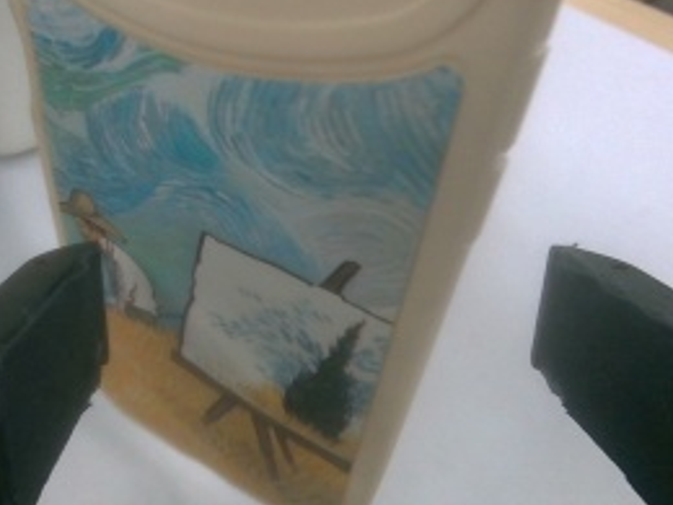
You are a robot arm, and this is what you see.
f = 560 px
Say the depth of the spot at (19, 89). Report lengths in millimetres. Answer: 231 mm
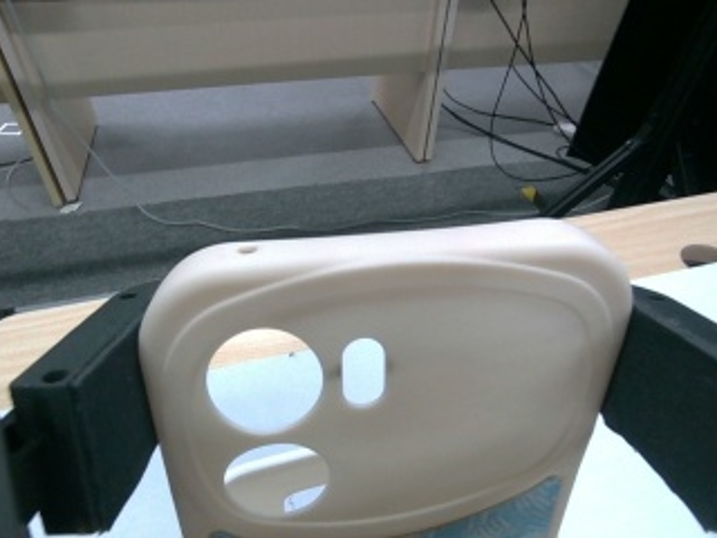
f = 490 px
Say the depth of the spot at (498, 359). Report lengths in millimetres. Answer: 83 mm
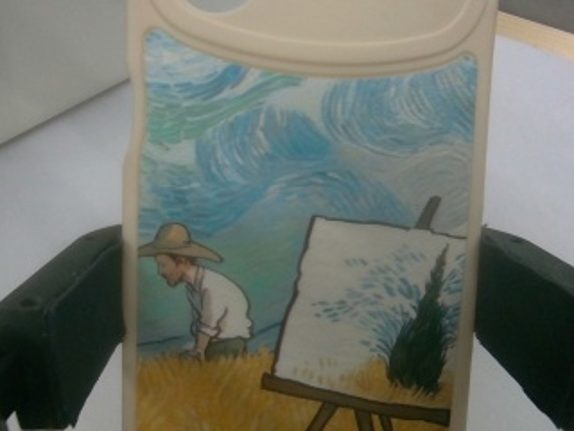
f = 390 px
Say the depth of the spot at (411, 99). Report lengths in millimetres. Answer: 73 mm
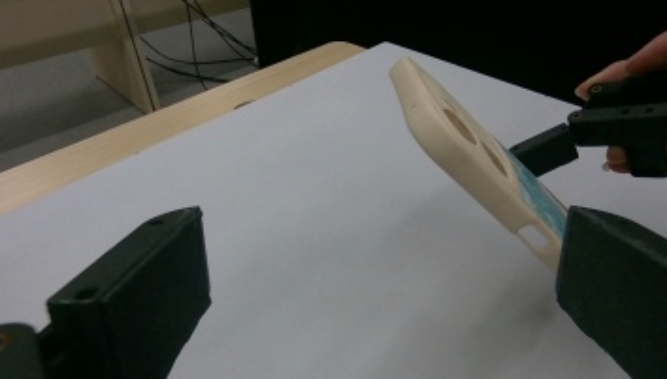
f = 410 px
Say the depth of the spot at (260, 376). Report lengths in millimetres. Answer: 238 mm
